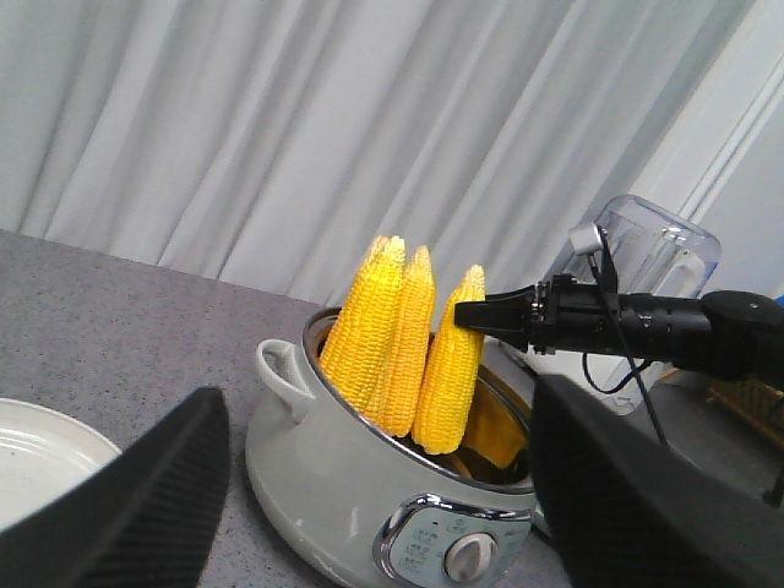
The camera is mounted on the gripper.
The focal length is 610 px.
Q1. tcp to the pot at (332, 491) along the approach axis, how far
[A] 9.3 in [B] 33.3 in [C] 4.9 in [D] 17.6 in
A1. A

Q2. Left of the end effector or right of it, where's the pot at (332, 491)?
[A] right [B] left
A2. B

